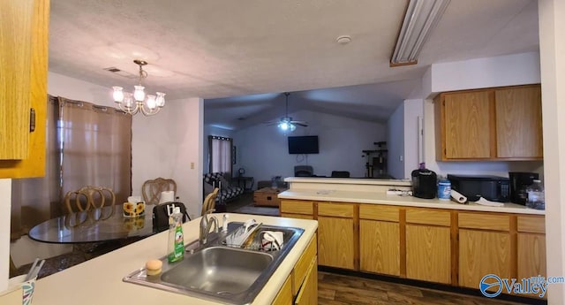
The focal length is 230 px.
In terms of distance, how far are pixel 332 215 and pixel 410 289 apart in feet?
3.30

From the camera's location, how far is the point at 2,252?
2.52 ft

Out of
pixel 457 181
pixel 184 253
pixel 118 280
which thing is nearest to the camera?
pixel 118 280

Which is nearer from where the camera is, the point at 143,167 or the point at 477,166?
the point at 477,166

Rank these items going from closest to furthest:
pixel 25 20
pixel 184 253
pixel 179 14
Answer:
pixel 25 20 → pixel 184 253 → pixel 179 14

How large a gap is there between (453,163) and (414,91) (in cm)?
163

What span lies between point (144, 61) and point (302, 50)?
1.64 metres

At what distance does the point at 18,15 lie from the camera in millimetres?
455

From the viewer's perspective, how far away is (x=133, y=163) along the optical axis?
12.1 ft

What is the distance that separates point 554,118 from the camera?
52.3 inches

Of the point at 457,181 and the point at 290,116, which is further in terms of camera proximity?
the point at 290,116

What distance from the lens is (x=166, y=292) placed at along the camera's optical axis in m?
0.81

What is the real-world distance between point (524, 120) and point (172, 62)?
355cm

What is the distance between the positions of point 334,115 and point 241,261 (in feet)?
24.2

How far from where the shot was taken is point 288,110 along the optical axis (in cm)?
812

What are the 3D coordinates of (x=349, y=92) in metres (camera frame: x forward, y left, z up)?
(4.82, -1.41, 1.27)

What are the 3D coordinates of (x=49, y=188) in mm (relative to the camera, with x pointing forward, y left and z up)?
(2676, 2735, -426)

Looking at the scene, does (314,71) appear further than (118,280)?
Yes

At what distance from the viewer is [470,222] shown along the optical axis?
2.10 metres

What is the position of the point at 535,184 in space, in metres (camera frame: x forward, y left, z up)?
(2.07, -2.30, -0.29)

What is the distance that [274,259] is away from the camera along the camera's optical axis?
3.46ft

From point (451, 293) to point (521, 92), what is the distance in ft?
6.73

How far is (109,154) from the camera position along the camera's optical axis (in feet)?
10.8
